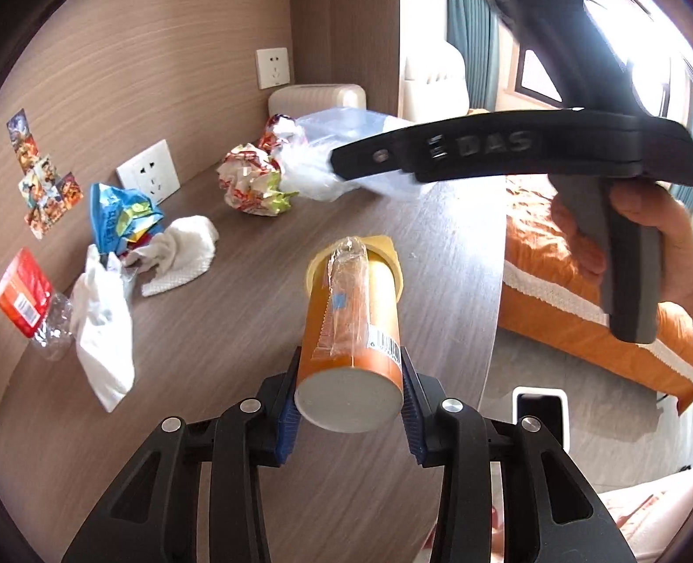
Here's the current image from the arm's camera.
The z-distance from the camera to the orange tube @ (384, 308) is 98 millimeters.
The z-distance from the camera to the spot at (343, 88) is 370 millimeters.
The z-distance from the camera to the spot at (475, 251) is 221 millimeters.
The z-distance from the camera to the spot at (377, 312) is 93 millimeters.
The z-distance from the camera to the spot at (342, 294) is 92 millimeters.
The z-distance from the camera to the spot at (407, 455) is 116 millimeters.
